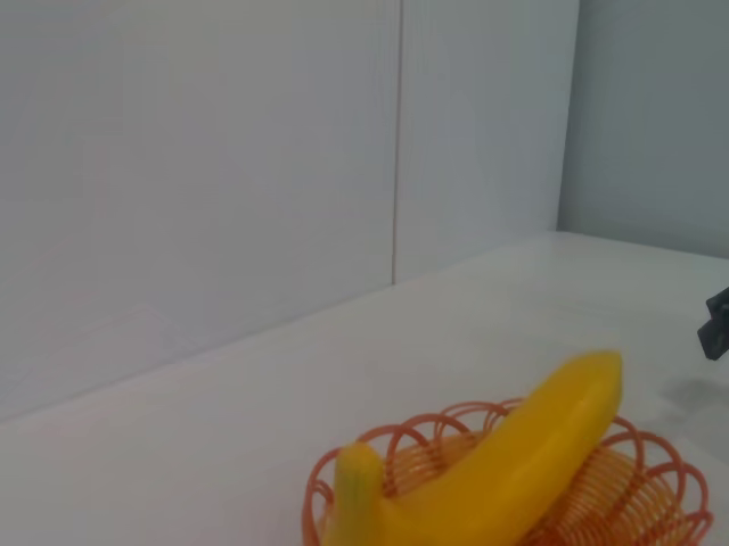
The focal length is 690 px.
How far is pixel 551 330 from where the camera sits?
58.3 cm

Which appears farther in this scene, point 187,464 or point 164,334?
point 164,334

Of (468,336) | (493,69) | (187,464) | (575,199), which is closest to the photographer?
(187,464)

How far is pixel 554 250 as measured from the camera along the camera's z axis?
839 millimetres

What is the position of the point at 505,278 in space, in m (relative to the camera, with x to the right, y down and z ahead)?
(0.155, 0.002, 0.726)

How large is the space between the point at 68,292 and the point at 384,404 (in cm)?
20.9

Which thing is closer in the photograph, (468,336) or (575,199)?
(468,336)

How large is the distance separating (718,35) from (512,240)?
0.323 metres

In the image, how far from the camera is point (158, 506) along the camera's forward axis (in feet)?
1.132

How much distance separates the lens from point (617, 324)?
60.1cm

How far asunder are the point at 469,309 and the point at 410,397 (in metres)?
0.188

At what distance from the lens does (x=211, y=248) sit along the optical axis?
1.650 ft

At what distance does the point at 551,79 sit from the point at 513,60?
0.332 feet

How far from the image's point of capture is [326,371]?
49.7cm

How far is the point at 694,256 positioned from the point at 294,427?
0.602 meters

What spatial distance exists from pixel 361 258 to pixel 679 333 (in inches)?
10.91

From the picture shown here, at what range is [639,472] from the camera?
330mm

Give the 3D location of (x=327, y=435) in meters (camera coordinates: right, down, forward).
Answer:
(-0.017, 0.094, 0.412)

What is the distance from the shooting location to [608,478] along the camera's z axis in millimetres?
333

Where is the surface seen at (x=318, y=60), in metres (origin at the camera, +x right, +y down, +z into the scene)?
(-0.030, -0.168, 0.541)

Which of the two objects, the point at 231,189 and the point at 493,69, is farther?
the point at 493,69

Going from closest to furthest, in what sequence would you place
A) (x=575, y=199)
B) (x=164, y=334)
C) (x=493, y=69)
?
(x=164, y=334) < (x=493, y=69) < (x=575, y=199)

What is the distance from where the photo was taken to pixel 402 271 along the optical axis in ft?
2.269
